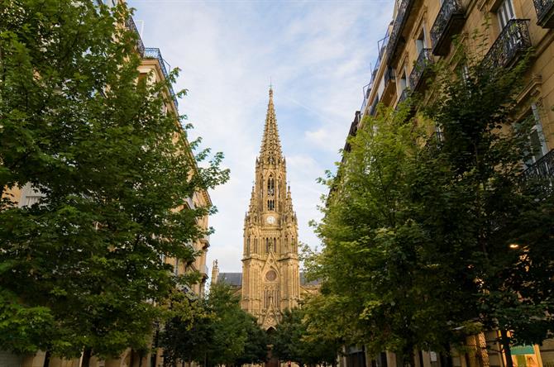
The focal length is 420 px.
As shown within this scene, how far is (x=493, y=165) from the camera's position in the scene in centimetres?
911

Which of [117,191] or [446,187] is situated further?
[117,191]

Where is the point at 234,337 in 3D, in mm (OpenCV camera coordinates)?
(-3940, 14269, 39219)

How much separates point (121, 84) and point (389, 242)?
8.30 m

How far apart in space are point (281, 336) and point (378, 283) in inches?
2400

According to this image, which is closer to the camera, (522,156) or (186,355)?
(522,156)

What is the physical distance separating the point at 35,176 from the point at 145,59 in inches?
658

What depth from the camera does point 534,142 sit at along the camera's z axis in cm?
1027

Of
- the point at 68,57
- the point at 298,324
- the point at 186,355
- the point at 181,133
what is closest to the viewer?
the point at 68,57

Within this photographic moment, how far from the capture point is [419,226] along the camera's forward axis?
962 cm

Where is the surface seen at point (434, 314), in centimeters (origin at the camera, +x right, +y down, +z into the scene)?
(396, 329, 1065)

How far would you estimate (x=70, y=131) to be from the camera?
955 cm

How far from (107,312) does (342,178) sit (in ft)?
34.5

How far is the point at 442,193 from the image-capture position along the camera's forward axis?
862cm

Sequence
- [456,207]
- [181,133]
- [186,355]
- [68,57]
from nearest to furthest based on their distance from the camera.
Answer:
[456,207], [68,57], [181,133], [186,355]

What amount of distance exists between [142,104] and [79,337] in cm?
634

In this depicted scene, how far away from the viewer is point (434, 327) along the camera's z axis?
10266 millimetres

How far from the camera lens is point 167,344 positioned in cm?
2636

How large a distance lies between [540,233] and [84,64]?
35.5 feet

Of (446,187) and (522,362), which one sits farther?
(522,362)

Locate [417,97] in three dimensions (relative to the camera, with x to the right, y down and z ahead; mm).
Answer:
(3919, -2402, 11781)

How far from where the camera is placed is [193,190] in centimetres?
1384

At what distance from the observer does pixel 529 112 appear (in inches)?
461
